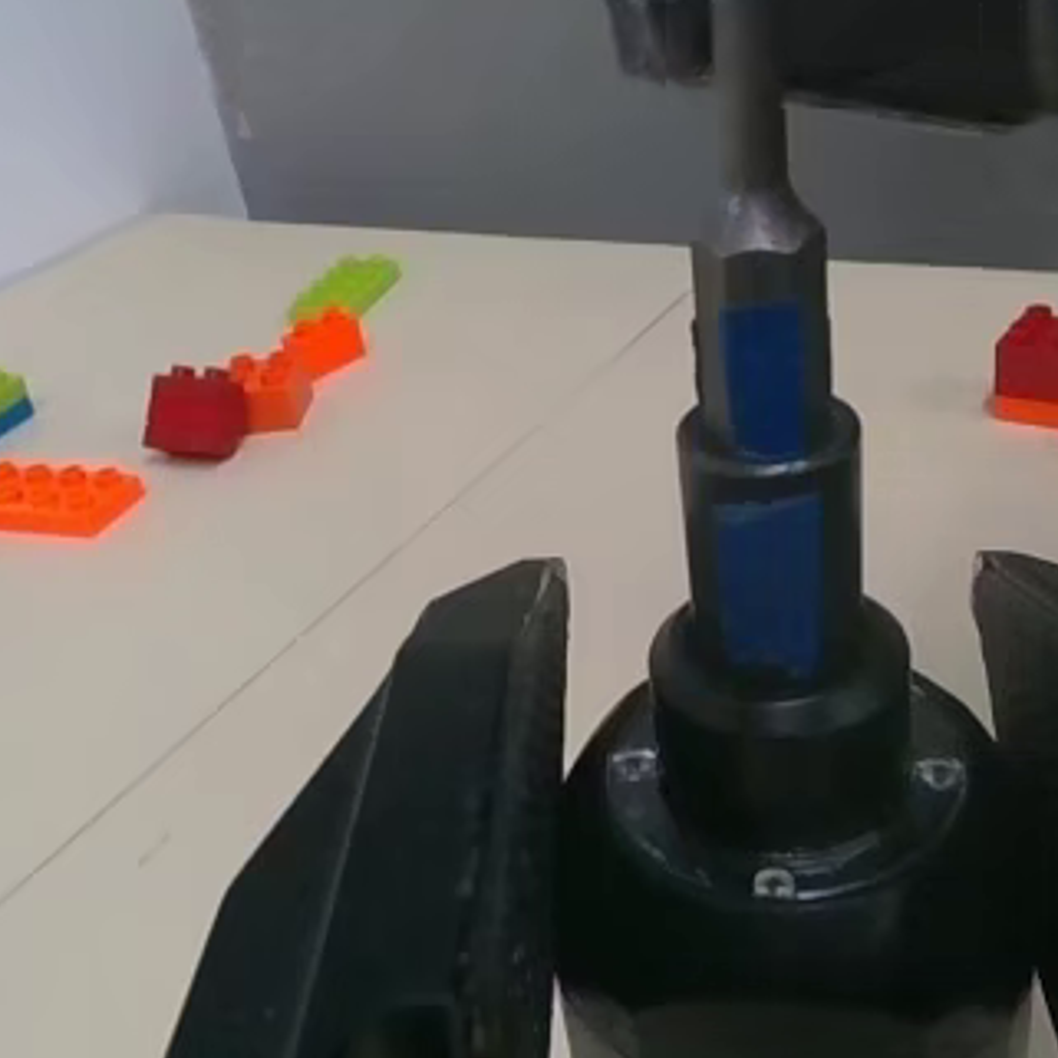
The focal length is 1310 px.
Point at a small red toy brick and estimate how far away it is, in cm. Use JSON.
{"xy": [199, 410], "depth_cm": 44.9}
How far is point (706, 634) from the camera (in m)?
0.075
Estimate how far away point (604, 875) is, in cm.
7.7
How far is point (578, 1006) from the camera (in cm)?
8.0
